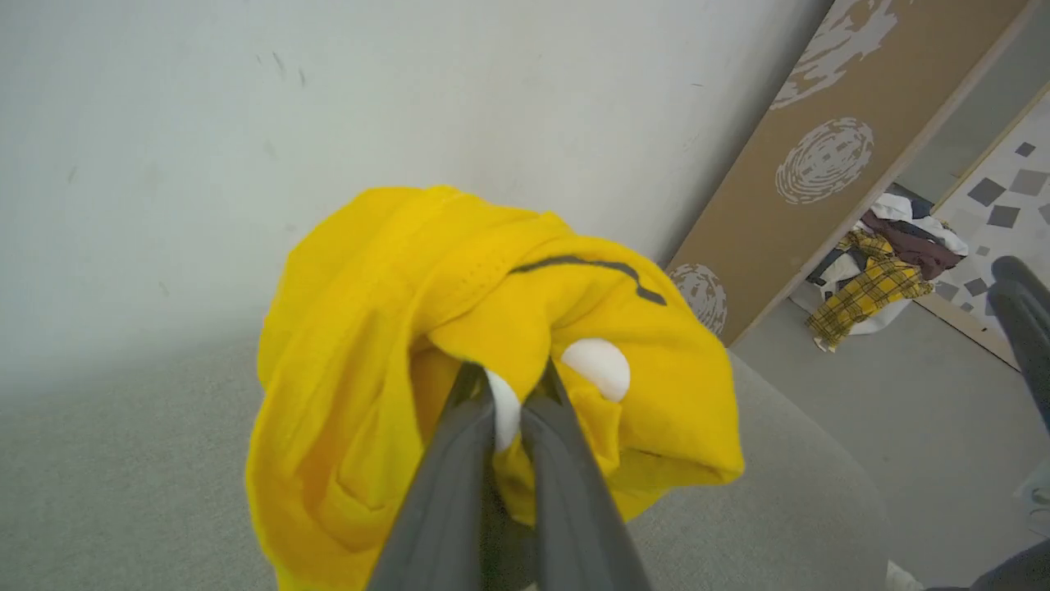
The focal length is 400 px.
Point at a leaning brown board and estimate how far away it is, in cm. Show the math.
Location: (828, 163)
Edge pixels: (780, 91), (889, 181)
Size in the image = √((889 − 780)² + (181 − 91)²) = 141 px
Physical size ≈ 26.0 cm
Depth = focal length × physical size ÷ size in the image = 400 × 26.0 ÷ 141 = 73.8 cm
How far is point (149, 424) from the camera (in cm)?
26.6
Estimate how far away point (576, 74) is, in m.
0.517
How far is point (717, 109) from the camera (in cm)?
77.1
